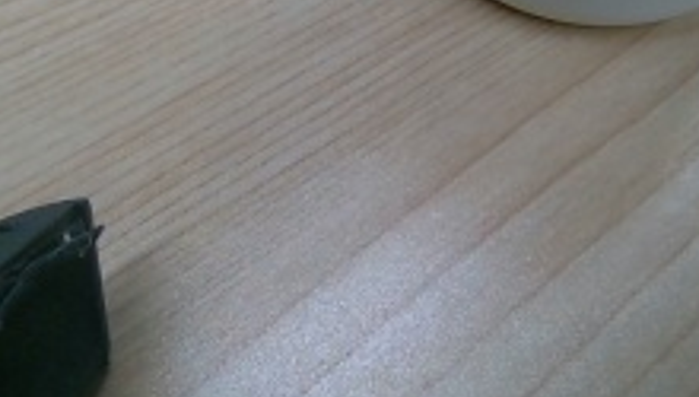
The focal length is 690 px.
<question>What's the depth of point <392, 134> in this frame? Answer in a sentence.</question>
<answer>Along the camera's viewing axis, point <392, 134> is 12.1 cm out.</answer>
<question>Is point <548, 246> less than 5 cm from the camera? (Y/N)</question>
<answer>N</answer>
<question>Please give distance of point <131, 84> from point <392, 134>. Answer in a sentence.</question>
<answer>The distance of point <131, 84> from point <392, 134> is about 4.8 cm.</answer>
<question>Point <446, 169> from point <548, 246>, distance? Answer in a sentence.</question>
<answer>The vector from point <446, 169> to point <548, 246> has a length of 2.1 cm.</answer>
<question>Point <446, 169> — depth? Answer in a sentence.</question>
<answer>The range from the camera to point <446, 169> is 11.9 cm.</answer>
